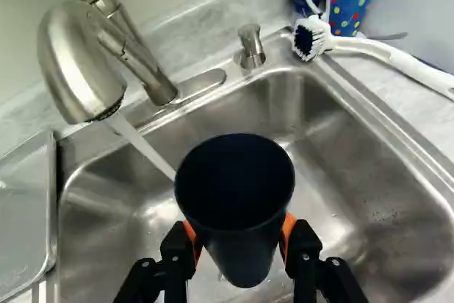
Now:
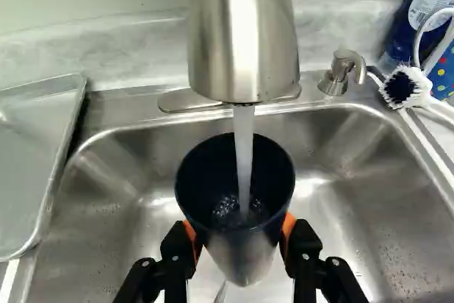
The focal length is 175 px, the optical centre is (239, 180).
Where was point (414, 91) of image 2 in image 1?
[313, 38]
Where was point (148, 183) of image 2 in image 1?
[137, 198]
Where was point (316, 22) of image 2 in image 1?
[216, 10]
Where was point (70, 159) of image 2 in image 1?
[61, 197]
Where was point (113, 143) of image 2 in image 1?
[90, 174]
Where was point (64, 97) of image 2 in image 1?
[41, 151]
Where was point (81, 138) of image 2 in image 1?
[64, 179]
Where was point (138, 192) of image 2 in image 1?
[131, 207]
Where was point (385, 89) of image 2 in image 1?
[295, 45]
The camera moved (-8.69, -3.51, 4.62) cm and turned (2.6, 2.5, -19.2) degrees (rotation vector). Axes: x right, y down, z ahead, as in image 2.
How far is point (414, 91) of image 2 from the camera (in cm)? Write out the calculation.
In image 1: (313, 38)
Lens distortion: too large to triangulate
Depth by eye ≈ 26.2 cm
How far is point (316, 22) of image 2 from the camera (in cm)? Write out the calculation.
In image 1: (216, 10)
Lens distortion: small
Corrected for the turn = (216, 10) rotated by (-2.6, -2.5, 19.2) degrees = (263, 25)
Parallax in x = 263 - 316 = -53 px
Pixels from centre = 263 - 239 = 24 px
Depth = (focal length * move right - pixels from centre * move ahead) / parallax = (175 * (-8.69) - 24 * 4.62) / (-53) = (-1520.75 - 110.88) / (-53) = -1631.63 / (-53) = 30.8 cm
